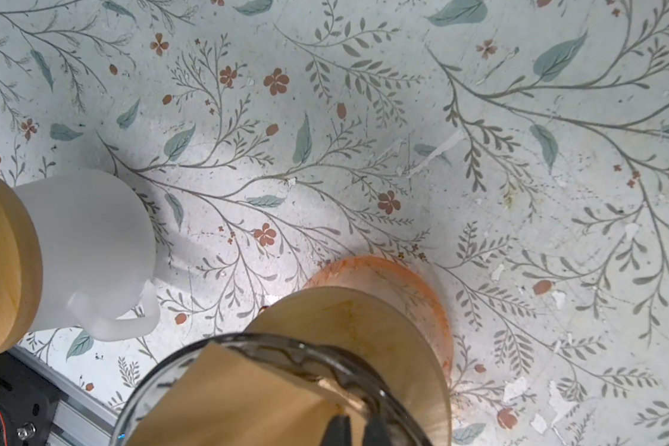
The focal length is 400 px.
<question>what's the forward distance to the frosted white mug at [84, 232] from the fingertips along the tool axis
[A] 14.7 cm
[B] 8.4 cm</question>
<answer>A</answer>
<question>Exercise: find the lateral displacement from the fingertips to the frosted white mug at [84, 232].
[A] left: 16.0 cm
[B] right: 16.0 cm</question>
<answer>A</answer>
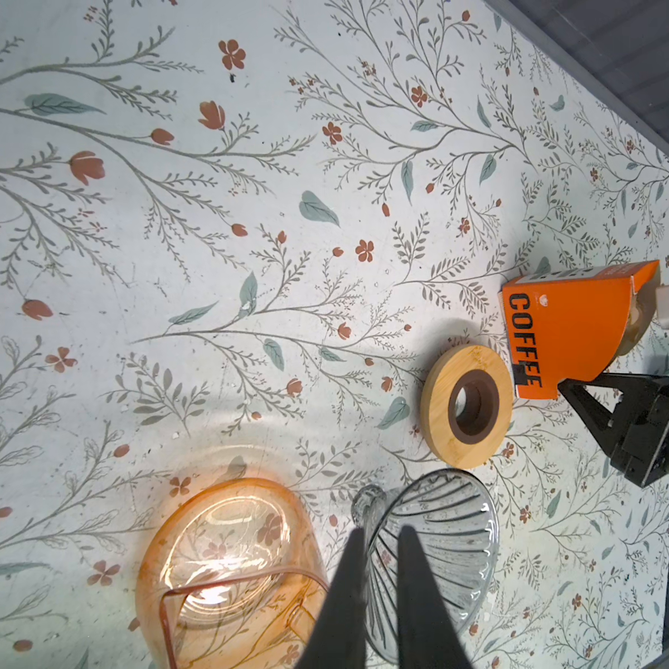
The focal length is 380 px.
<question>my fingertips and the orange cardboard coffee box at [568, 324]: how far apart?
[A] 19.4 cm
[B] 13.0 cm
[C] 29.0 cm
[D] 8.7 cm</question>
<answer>C</answer>
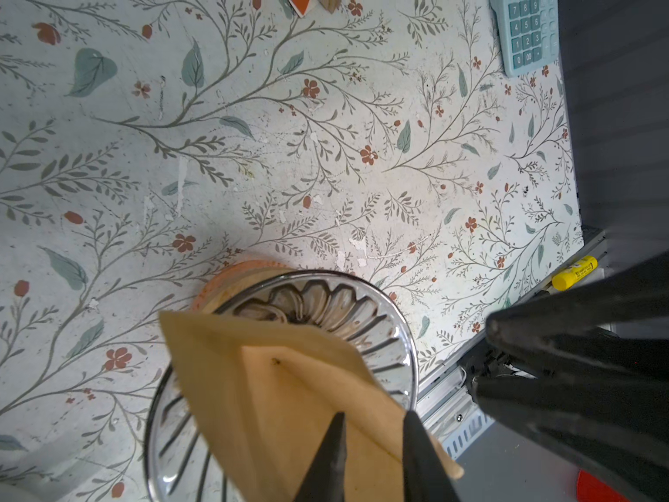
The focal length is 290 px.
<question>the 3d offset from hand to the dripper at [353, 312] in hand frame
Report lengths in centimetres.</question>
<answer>left: 0.8 cm, up: 0.8 cm, forward: 4.9 cm</answer>
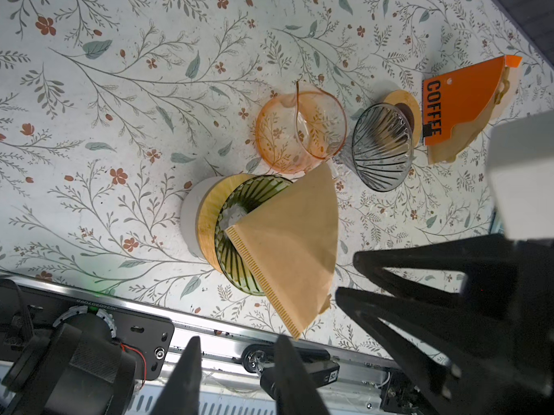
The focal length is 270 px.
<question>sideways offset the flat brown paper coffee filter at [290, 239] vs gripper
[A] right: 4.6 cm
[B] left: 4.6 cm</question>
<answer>A</answer>
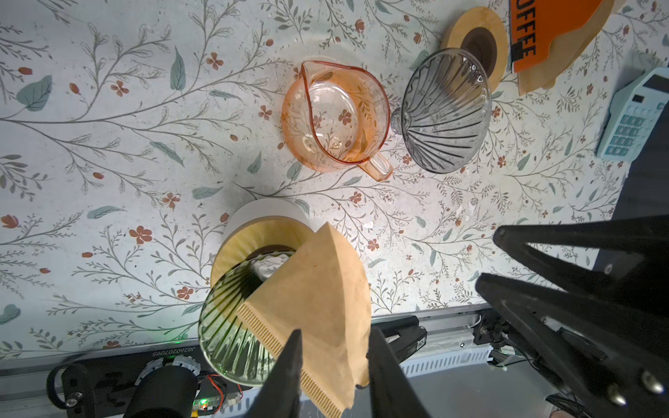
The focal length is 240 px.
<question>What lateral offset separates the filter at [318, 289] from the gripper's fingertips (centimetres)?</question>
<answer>left: 0.8 cm</answer>
